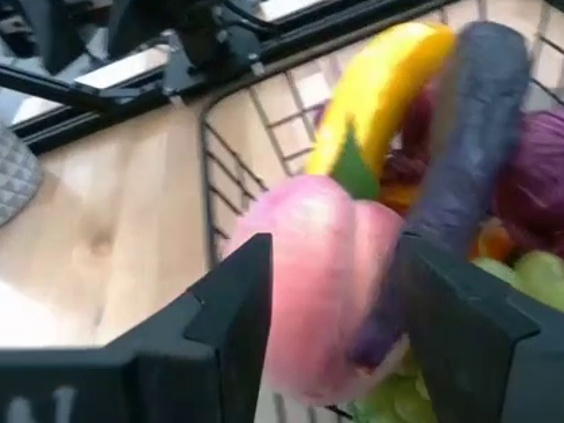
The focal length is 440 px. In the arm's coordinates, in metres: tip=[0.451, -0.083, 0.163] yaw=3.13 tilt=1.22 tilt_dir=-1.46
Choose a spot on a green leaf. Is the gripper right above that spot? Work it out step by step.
Green leaf: at (351, 173)
Where the gripper would land: (370, 314)
Error right in the image ≈ 0.000 m
Error up in the image ≈ 0.058 m
Image right, in the arm's axes = (cos(yaw), sin(yaw)) = (cos(3.13), sin(3.13)) = (-1.000, 0.012)
Image up, in the arm's axes = (-sin(yaw), cos(yaw)) = (-0.012, -1.000)
Move = error right × image right + error up × image up = 0.000 × (-1.000, 0.012) + 0.058 × (-0.012, -1.000) = (-0.001, -0.058) m
Goal = tip + move = (0.451, -0.083) + (-0.001, -0.058) = (0.450, -0.141) m
Length of the move = √((-0.001)² + (-0.058)²) = 0.058 m
Lined up (within 0.02 m)? 0.058 ≥ 0.02, so no
